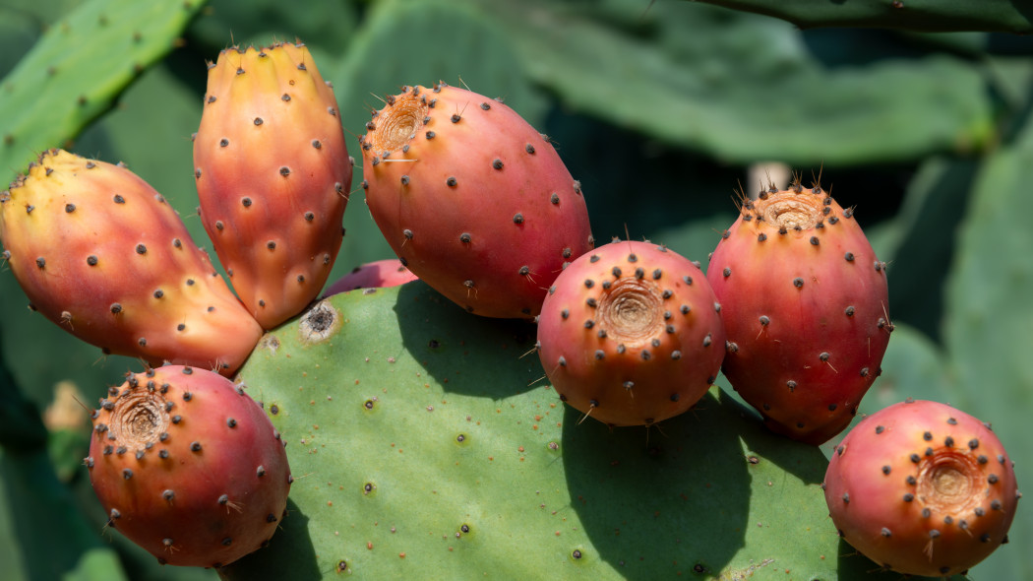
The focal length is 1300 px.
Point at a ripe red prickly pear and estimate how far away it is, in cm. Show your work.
Location: (272, 175)
Edge pixels: (264, 47), (282, 320)
Span in the image = sqrt((282 - 264)**2 + (320 - 47)**2) = 274 px
Physical span ~ 7.8 cm
Distance from the camera = focal length * physical span / span in the image = 1300 * 7.8 / 274 = 37.0 cm
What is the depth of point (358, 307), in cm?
39.3
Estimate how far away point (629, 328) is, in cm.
32.0
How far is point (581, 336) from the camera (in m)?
0.32
